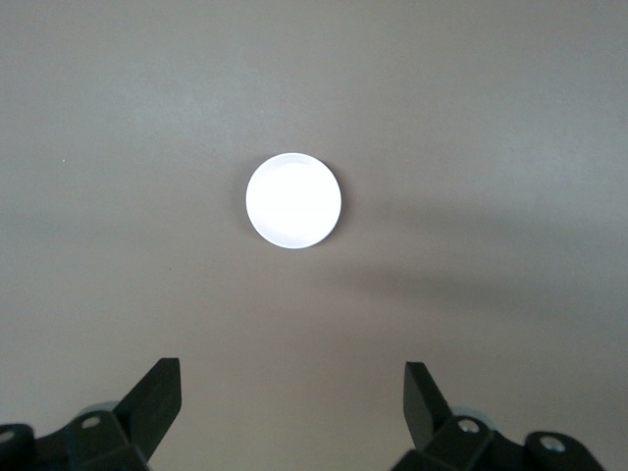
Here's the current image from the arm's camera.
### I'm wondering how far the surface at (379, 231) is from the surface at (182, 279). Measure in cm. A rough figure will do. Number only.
29

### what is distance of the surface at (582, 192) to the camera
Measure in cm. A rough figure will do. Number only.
50

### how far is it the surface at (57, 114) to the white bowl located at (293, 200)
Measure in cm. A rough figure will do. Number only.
34

